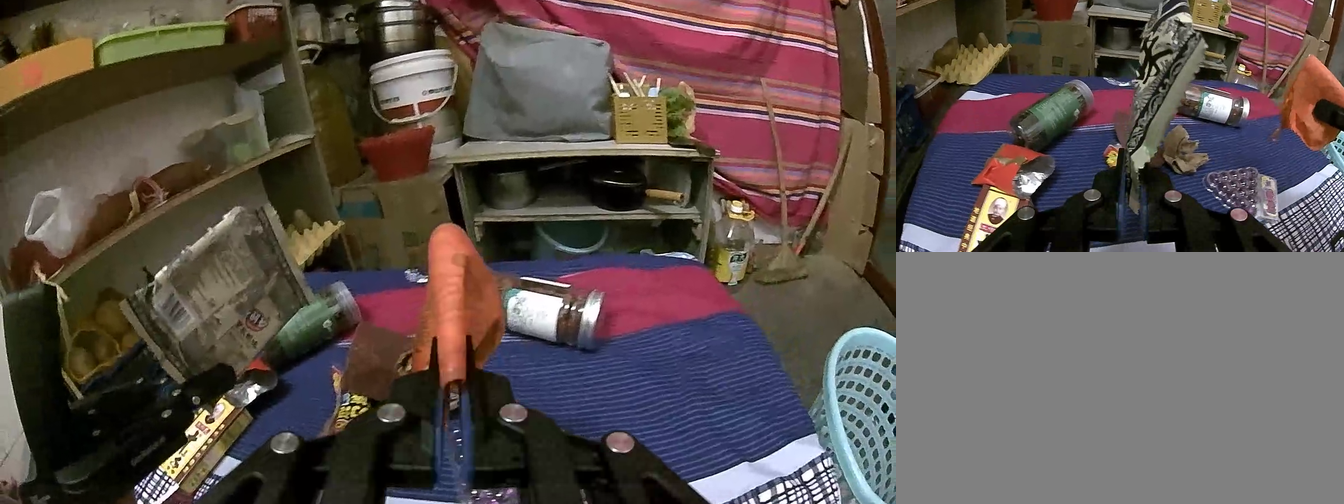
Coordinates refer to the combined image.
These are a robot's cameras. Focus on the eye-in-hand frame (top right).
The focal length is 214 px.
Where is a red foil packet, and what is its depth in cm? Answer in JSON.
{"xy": [1011, 169], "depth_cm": 17.9}
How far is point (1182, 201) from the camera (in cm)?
7.3
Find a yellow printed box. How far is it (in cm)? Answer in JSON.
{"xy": [991, 221], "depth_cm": 15.1}
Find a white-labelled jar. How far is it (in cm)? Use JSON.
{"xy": [1217, 107], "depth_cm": 34.7}
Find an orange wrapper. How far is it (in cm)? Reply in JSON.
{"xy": [1310, 100], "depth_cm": 13.9}
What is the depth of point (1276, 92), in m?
1.610
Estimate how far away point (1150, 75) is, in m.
0.095
